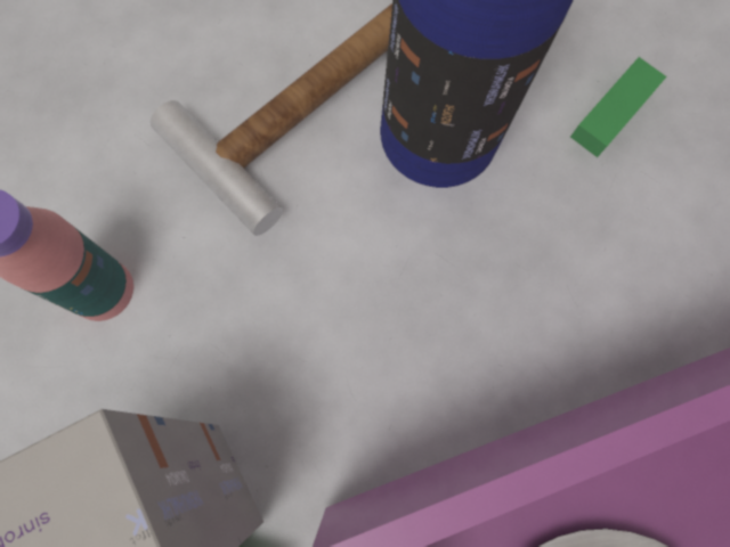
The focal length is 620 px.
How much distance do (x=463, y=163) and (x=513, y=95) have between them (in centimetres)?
7.6

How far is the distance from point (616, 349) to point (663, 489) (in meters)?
0.091

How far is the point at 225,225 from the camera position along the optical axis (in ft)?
1.422

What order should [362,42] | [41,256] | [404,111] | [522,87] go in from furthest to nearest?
[362,42] → [404,111] → [522,87] → [41,256]

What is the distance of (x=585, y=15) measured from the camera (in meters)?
0.487

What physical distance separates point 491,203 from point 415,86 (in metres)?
0.132

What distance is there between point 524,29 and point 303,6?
25.8cm

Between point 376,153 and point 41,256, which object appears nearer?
point 41,256

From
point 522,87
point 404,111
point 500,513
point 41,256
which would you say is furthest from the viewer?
point 404,111

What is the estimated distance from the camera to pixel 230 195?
41.3 centimetres

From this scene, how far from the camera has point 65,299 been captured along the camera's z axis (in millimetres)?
353

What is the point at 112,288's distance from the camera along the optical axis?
1.262 ft

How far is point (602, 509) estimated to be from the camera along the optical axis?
0.387 m

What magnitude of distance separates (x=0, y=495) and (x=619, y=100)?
43.7 centimetres

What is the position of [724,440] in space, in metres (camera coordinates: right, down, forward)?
(0.233, 0.108, 0.400)

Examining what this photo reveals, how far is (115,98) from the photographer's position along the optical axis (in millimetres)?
457

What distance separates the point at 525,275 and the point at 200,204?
0.233m

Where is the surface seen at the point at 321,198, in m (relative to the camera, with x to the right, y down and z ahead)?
(-0.031, -0.053, 0.440)

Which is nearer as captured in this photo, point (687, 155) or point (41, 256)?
point (41, 256)

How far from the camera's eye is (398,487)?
0.339 meters

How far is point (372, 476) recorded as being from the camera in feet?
1.284

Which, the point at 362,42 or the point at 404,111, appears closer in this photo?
the point at 404,111

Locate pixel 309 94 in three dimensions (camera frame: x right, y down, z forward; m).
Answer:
(-0.039, -0.127, 0.436)
